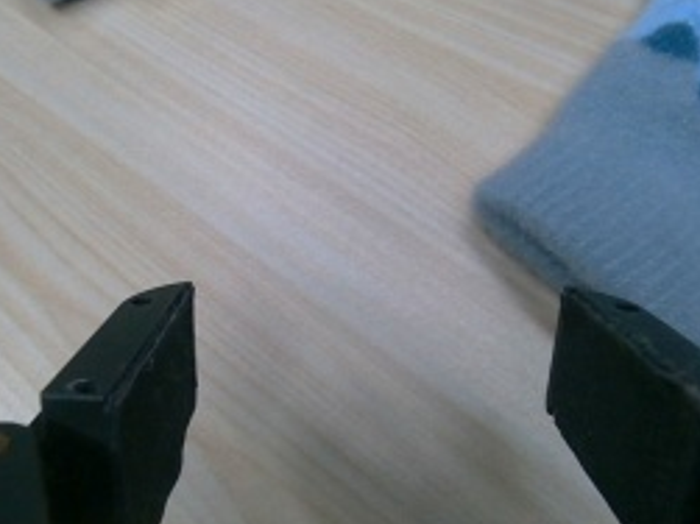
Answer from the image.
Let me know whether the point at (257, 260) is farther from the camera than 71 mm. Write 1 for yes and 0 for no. 1
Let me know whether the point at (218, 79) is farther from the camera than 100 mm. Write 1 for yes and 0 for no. 1
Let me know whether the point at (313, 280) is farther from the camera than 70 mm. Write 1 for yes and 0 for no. 1
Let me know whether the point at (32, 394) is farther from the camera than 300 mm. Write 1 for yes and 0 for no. 0
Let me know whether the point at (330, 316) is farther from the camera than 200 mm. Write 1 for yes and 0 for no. 0
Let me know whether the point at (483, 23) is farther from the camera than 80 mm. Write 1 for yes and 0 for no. 1
